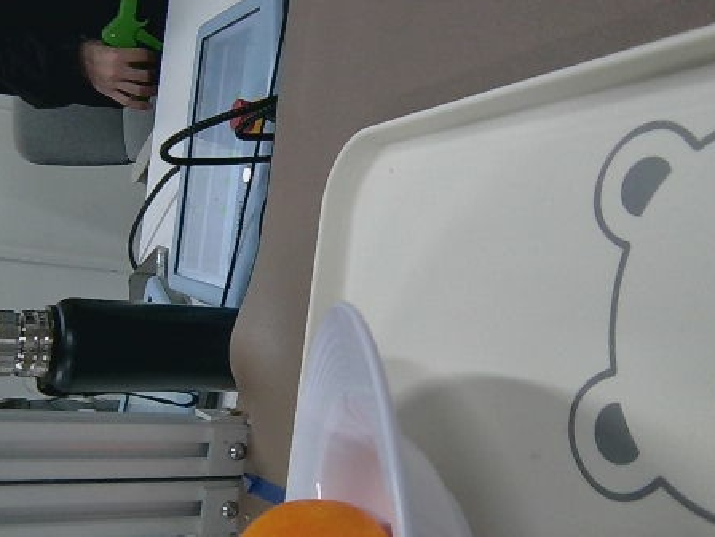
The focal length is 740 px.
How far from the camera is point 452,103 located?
25.6 centimetres

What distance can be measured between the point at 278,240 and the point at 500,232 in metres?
0.160

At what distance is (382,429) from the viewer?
0.552 feet

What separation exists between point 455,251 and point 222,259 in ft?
1.222

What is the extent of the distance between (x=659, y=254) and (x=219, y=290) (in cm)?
45.0

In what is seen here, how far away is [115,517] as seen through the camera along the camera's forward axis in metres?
0.367

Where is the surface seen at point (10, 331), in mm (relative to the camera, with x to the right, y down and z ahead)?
(-223, 41, 469)

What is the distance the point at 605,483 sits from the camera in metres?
0.189

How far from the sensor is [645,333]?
18.6 centimetres

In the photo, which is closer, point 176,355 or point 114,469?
point 114,469

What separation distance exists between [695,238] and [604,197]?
0.030 metres

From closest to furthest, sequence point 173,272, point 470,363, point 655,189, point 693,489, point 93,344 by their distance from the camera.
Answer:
point 693,489 < point 655,189 < point 470,363 < point 93,344 < point 173,272

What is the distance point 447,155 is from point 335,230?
0.072 m

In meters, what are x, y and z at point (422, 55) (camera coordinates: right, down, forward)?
(0.025, -0.081, 0.286)

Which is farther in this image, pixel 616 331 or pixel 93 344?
pixel 93 344

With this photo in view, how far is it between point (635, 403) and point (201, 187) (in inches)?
21.60

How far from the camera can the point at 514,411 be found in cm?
21.8

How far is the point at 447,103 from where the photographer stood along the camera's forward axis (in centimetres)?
25.9

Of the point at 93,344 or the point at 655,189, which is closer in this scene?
the point at 655,189

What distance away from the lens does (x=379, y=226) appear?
294mm

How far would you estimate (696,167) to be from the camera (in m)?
0.181

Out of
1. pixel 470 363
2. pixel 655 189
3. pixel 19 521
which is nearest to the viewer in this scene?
pixel 655 189

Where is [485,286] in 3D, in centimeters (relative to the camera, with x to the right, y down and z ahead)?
(4.1, 0.6, 23.6)
